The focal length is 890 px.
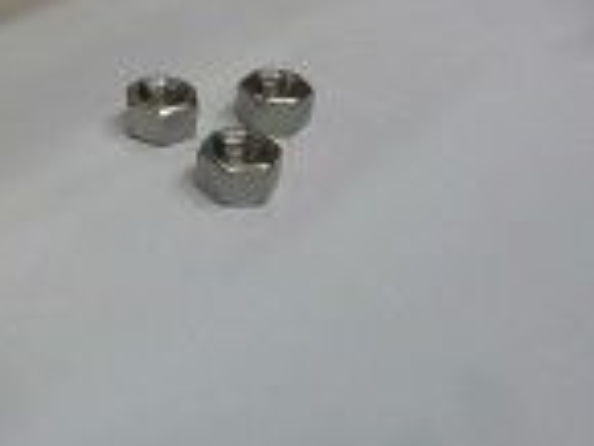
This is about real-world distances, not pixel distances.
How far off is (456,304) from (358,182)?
0.163ft

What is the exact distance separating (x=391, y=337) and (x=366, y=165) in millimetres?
68

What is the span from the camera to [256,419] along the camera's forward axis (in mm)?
185

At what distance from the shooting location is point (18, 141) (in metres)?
0.247

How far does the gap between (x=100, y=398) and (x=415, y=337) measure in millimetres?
73

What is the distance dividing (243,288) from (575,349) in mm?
75

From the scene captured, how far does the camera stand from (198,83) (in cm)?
28.9

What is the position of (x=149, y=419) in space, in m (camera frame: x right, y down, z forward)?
(-0.030, 0.039, 0.180)

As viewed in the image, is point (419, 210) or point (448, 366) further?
point (419, 210)

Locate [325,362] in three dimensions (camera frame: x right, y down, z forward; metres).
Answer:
(0.005, 0.030, 0.201)

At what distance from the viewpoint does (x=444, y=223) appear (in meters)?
0.249

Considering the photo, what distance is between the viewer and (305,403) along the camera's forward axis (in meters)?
0.191

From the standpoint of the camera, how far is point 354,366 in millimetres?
202

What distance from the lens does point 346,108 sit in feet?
0.952

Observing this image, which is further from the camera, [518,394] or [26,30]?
[26,30]

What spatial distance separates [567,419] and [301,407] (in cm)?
5.6

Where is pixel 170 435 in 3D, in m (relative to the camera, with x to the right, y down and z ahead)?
(-0.025, 0.042, 0.178)

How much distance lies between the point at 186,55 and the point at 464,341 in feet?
0.472

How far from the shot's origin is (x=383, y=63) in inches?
12.53

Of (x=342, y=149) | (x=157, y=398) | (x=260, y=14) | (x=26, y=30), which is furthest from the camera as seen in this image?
(x=260, y=14)

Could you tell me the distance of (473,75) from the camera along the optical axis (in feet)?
1.049

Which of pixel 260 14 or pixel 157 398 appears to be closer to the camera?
pixel 157 398

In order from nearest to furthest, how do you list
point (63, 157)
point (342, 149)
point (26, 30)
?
point (63, 157) → point (342, 149) → point (26, 30)
